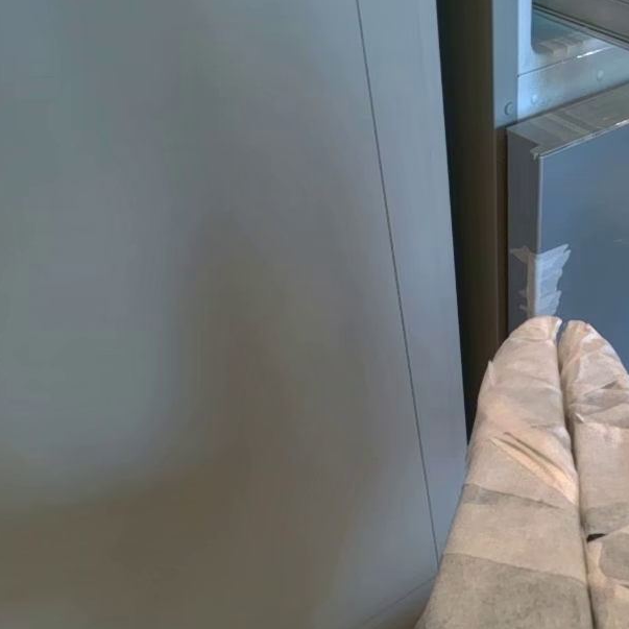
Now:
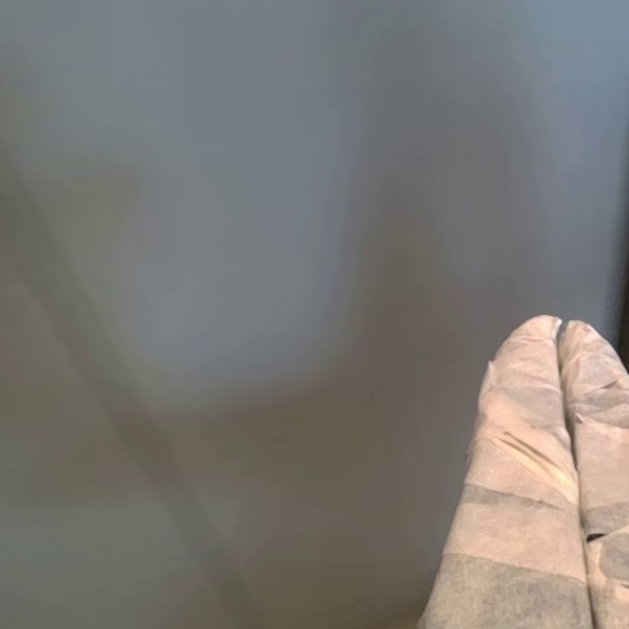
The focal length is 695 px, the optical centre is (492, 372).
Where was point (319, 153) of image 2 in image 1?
[78, 240]
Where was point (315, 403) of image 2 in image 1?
[142, 508]
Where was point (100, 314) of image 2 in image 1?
out of view
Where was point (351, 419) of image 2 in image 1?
[190, 515]
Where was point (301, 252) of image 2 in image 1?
[83, 353]
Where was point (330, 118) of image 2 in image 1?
[81, 199]
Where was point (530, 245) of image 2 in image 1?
[359, 296]
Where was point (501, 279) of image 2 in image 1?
[333, 336]
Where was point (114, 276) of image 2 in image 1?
out of view
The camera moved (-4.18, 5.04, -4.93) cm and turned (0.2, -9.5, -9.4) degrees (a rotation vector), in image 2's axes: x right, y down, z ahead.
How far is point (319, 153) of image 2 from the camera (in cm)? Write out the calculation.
In image 1: (78, 240)
Lens distortion: small
Without the rotation = (78, 240) rotated by (-0.2, 9.5, 9.4) degrees = (245, 201)
Parallax in x = 245 − 319 = -74 px
Pixels from centre = 245 − 492 = -247 px
Depth = (focal length × move right − pixels from centre × move ahead) ÷ parallax = (695 × (-4.18) − (-247) × (-4.93)) ÷ (-74) = (-2905.1 − 1217.71) ÷ (-74) = -4122.81 ÷ (-74) = 55.7 cm
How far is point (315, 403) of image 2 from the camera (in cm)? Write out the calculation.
In image 1: (142, 508)
Lens distortion: small
Without the rotation = (142, 508) rotated by (-0.2, 9.5, 9.4) degrees = (260, 455)
Parallax in x = 260 − 315 = -55 px
Pixels from centre = 260 − 492 = -232 px
Depth = (focal length × move right − pixels from centre × move ahead) ÷ parallax = (695 × (-4.18) − (-232) × (-4.93)) ÷ (-55) = (-2905.1 − 1143.76) ÷ (-55) = -4048.86 ÷ (-55) = 73.6 cm
